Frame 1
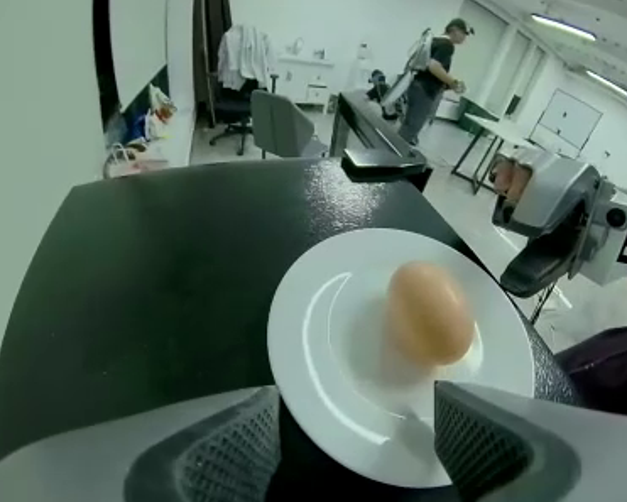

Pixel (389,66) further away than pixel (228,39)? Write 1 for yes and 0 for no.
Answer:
1
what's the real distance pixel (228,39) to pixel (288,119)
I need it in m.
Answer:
1.65 m
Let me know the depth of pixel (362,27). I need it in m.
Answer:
3.12 m
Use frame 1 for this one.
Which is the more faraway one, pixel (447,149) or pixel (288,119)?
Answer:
pixel (447,149)
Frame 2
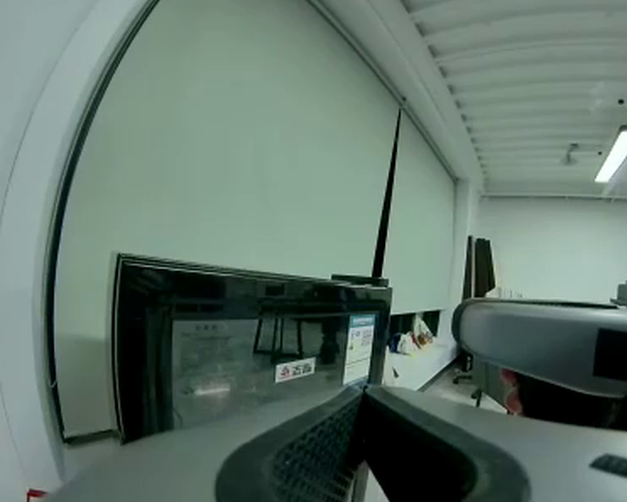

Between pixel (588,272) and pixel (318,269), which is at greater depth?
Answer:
pixel (588,272)
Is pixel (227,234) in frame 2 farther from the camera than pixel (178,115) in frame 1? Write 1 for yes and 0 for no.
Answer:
0
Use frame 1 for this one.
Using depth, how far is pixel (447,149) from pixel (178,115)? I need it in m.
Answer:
3.56 m
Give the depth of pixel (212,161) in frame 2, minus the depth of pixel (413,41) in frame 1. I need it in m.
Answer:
-2.44 m
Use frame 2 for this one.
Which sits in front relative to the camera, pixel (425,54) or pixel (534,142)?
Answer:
pixel (425,54)
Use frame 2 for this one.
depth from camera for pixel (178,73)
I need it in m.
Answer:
0.78 m
